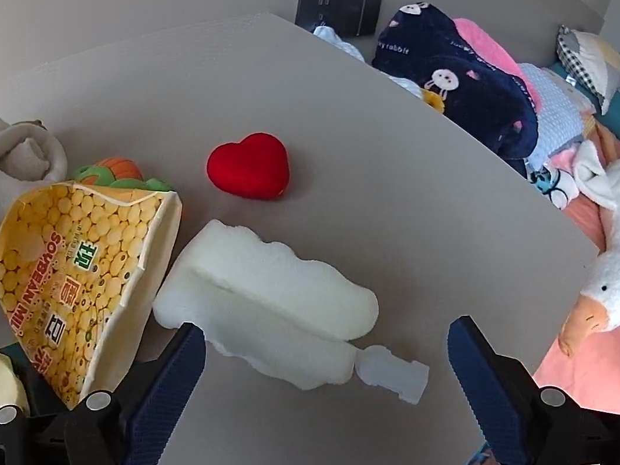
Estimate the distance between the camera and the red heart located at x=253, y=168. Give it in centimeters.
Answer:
19.3cm
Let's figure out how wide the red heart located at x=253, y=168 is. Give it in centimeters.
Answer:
4.6cm
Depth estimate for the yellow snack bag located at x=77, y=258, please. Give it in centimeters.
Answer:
13.2cm
